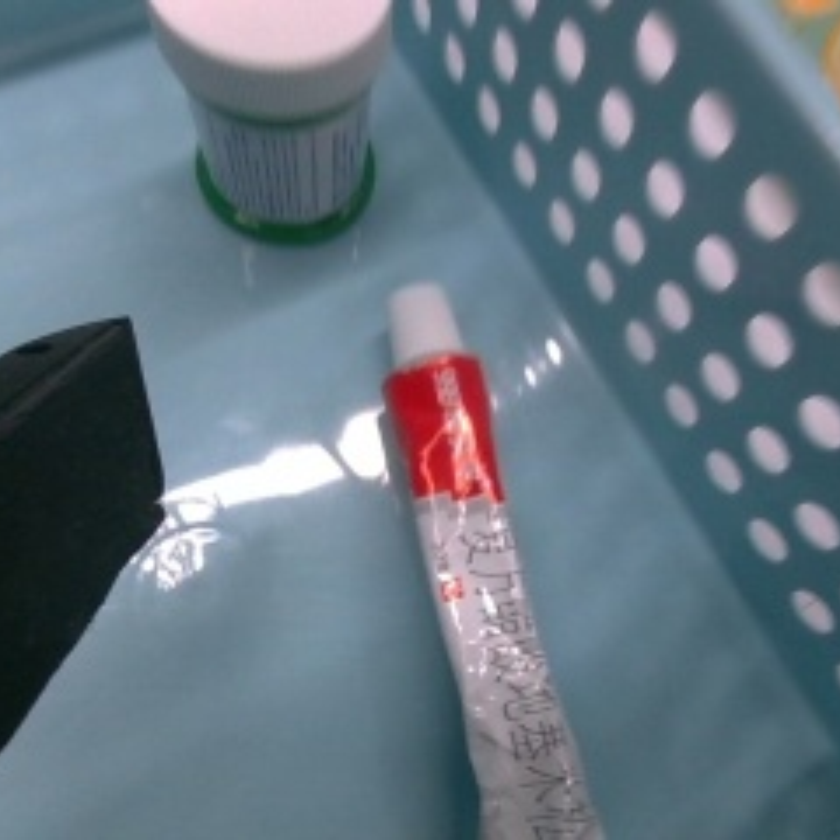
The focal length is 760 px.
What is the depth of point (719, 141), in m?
0.110
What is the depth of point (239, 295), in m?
0.163
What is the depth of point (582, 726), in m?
0.148
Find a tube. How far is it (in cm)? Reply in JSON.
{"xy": [477, 579], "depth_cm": 13.2}
